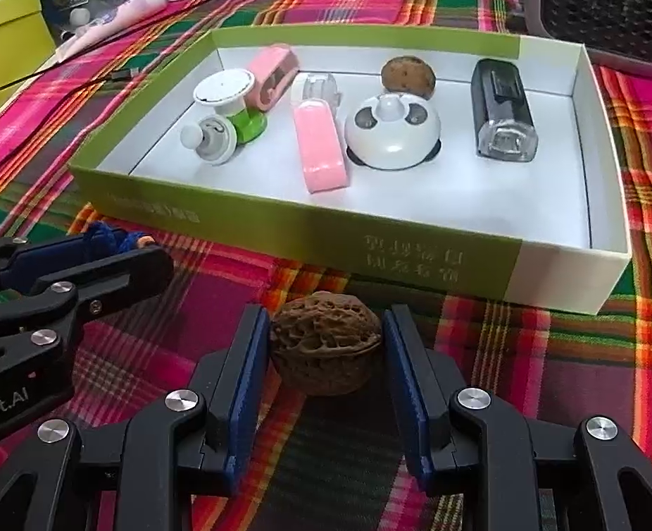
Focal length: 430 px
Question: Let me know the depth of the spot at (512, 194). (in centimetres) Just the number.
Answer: 17.5

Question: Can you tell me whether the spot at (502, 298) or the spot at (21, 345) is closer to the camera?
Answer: spot at (21, 345)

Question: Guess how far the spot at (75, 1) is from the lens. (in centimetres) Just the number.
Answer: 47.4

